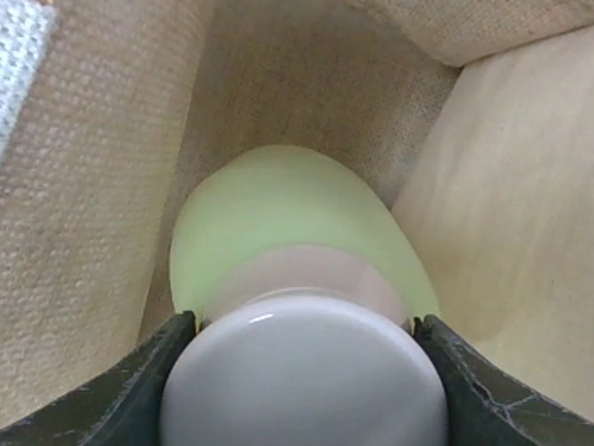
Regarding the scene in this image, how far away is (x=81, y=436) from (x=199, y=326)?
0.059 m

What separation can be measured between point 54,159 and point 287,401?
2.73 inches

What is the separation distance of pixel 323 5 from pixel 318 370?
22.3 centimetres

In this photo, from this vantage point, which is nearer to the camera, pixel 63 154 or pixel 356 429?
pixel 356 429

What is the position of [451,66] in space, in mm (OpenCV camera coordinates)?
(69, -70, 298)

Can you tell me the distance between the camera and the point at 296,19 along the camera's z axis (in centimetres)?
29.6

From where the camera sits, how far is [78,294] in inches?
6.39

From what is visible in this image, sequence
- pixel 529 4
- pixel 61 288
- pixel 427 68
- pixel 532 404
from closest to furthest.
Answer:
1. pixel 532 404
2. pixel 61 288
3. pixel 529 4
4. pixel 427 68

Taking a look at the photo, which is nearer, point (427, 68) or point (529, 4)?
point (529, 4)

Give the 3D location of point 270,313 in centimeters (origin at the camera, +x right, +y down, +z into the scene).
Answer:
(-0.4, 1.4, 9.8)

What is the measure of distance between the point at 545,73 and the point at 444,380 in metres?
0.142

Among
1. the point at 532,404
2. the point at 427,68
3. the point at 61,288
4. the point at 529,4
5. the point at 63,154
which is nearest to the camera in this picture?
the point at 532,404

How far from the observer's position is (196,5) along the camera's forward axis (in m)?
0.180

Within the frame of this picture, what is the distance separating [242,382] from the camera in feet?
0.326

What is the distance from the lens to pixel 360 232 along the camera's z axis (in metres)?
0.151

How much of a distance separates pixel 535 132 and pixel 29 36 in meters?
0.152

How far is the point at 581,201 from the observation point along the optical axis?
0.546 feet

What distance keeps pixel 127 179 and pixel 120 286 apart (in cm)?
3.4

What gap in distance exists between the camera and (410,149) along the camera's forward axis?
0.305 metres

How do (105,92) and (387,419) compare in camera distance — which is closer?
(387,419)

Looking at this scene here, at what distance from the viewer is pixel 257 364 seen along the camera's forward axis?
9.9cm

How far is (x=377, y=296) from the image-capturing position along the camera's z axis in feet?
0.418

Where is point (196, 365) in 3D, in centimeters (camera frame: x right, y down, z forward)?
(-1.5, 2.2, 9.9)
